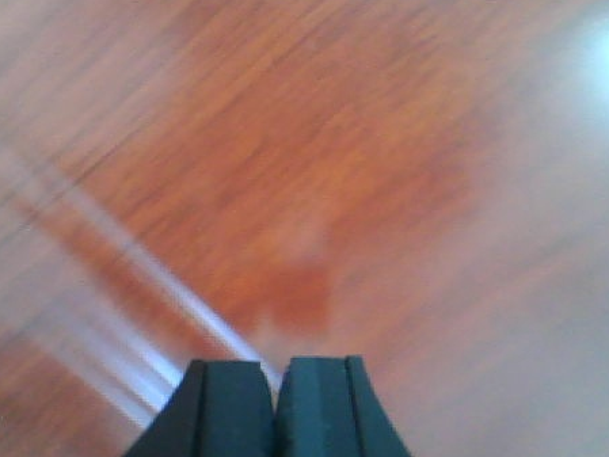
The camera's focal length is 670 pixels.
What's the camera depth reading for the surface at (145, 288)? (in centimeters) Roughly is fine. Just the number. Answer: 16
Tell me how far into the scene the surface at (512, 193) sits, measured from the camera. (in centimeters) Roughly is fine. Just the number. Answer: 16
What is the true 3D distance from the surface at (512, 193) to the surface at (247, 256)? (in centimeters) Roughly is fine. Just the number. Answer: 6
Give me the depth of the surface at (247, 256). (in centimeters) Roughly is fine. Just the number. Answer: 16
